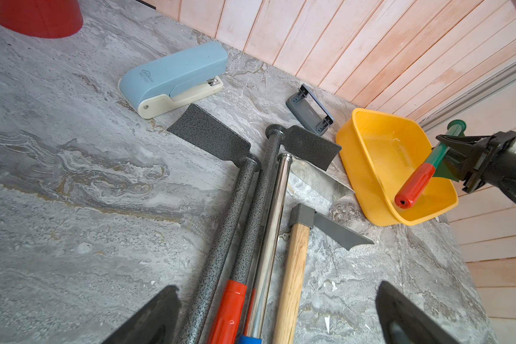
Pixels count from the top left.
Q1. From the jaws, how far left or right is the wooden handle at pixel (x=286, y=318) (centimeters)? Digits only. Positive means right.
A1. 1.2

Q2. Along the hand's up/down axis, how far is the wooden handle at pixel (x=286, y=318) from the gripper's pointing line (centimeters)? Digits only. Count up as positive.
A2. -16.1

Q3. Compute the distance along the gripper's forward axis from the finger tips to the wooden handle at pixel (x=286, y=318). Answer in centimeters. Digits only.
A3. 8.1

